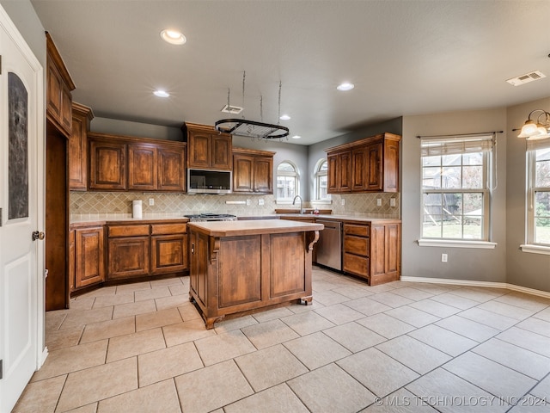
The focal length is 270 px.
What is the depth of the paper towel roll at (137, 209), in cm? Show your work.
Opposite edges: (137, 199), (137, 218)
Real size ≈ 29.9 cm
Apparent size = 218 − 199 = 19 px
Distance from the camera = focal length × real size ÷ apparent size = 270 × 29.9 ÷ 19 = 424.9 cm
